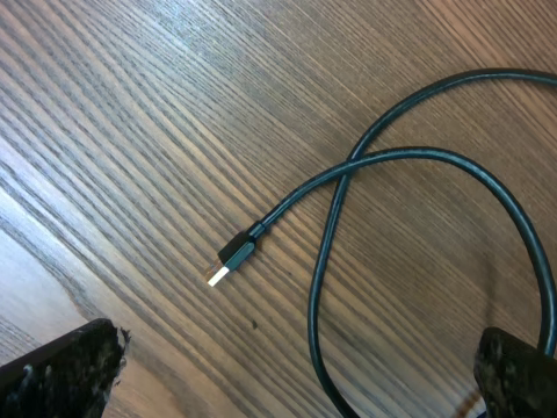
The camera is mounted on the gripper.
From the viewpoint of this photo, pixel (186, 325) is 8.3 in away.
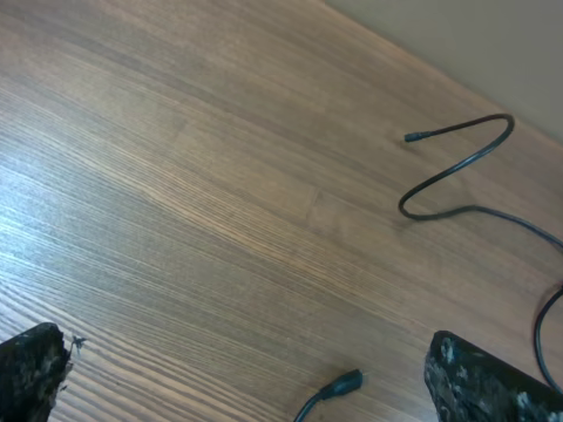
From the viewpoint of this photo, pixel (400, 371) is 15.6 in away.
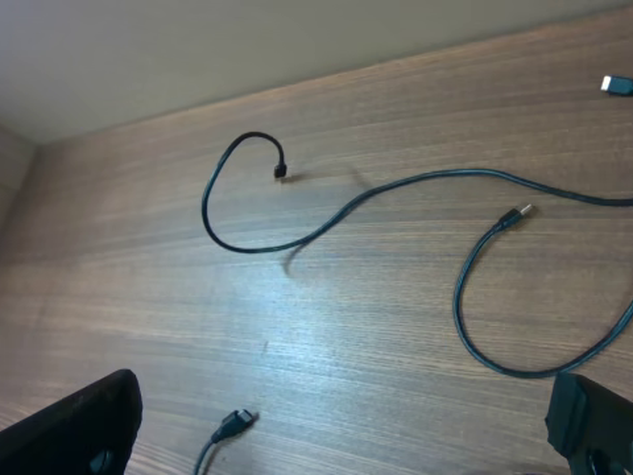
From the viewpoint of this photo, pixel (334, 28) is 20.8 in away.
